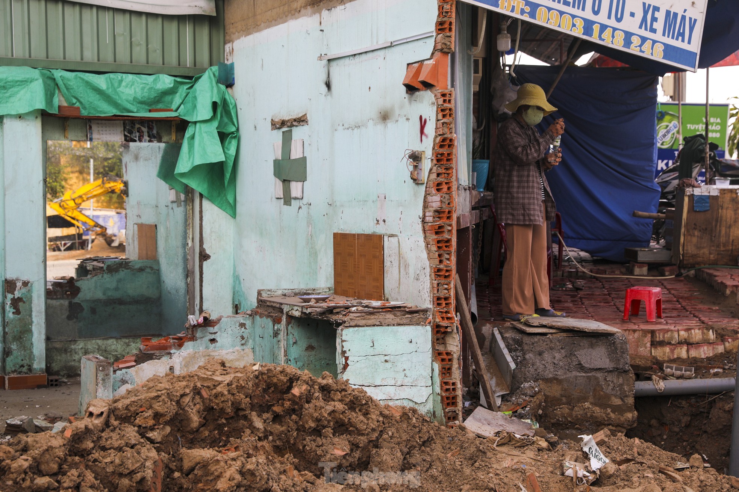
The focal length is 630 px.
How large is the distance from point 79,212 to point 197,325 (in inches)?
810

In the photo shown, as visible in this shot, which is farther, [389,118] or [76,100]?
[76,100]

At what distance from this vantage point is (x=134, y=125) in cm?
795

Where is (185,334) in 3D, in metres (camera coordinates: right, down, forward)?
(-1.68, 0.81, 5.82)

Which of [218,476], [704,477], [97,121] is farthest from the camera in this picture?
[97,121]

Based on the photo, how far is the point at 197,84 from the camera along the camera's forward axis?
25.0 feet

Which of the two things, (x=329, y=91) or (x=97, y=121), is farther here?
(x=97, y=121)

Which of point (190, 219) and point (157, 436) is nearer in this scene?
point (157, 436)

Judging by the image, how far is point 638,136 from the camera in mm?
10062

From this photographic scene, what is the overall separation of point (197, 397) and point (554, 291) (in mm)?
5632

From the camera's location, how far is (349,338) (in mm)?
4820

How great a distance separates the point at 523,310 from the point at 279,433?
10.1 ft

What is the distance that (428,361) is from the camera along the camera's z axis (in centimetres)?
495

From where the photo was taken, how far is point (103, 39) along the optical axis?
24.9 ft

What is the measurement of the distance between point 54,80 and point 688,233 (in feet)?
27.3

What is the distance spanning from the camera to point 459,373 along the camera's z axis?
5.02m

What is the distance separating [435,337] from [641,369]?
2.23 m

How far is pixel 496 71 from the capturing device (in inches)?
341

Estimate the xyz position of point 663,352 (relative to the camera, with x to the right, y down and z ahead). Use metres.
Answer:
(2.78, 1.00, 6.00)

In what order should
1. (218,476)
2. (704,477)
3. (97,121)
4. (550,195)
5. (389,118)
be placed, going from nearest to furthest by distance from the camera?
(218,476)
(704,477)
(389,118)
(550,195)
(97,121)

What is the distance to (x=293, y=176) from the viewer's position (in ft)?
21.8

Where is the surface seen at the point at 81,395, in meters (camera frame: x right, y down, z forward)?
(-2.43, 1.26, 5.35)

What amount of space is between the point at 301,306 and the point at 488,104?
5.08 meters
